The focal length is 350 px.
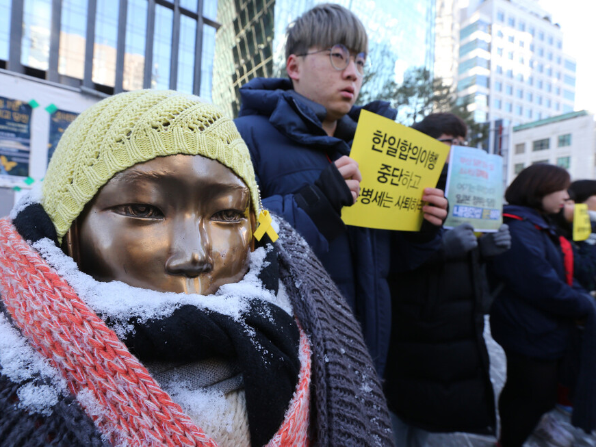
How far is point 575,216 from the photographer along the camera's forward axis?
315cm

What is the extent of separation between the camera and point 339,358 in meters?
0.86

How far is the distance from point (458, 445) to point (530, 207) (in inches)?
71.5

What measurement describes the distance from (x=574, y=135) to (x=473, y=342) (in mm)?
42827

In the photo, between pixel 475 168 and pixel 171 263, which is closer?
pixel 171 263

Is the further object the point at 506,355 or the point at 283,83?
the point at 506,355

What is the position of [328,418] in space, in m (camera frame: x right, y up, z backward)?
(0.07, -0.44, -0.80)

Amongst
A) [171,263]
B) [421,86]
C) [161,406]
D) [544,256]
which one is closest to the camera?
[161,406]

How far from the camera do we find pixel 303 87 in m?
1.63

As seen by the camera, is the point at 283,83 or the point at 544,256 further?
the point at 544,256

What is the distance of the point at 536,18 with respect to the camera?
59.2 meters

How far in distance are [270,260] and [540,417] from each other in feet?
8.65

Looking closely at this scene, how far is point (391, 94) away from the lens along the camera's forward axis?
12.6 metres

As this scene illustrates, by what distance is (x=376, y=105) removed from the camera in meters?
1.77

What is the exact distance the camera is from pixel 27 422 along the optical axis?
482 millimetres

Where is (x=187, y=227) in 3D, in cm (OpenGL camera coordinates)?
(-21, -1, -68)

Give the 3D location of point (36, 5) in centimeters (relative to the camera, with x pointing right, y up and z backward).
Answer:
(-467, 390, -626)

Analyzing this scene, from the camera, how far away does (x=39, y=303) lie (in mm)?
552

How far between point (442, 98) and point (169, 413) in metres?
14.1

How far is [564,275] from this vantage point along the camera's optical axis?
2520 mm

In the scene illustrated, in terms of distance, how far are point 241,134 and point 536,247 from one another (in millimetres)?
2056

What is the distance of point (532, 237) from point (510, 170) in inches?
1752

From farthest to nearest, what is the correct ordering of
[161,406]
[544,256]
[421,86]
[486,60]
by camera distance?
1. [486,60]
2. [421,86]
3. [544,256]
4. [161,406]
